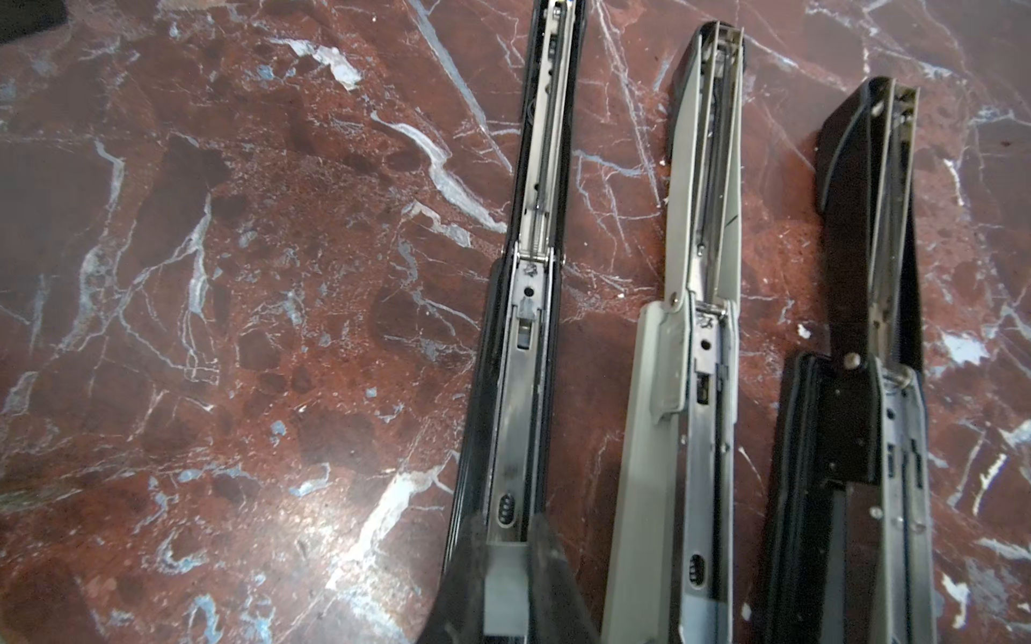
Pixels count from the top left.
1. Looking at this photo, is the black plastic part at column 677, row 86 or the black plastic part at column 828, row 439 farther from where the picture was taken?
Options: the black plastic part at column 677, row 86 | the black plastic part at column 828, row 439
the black plastic part at column 677, row 86
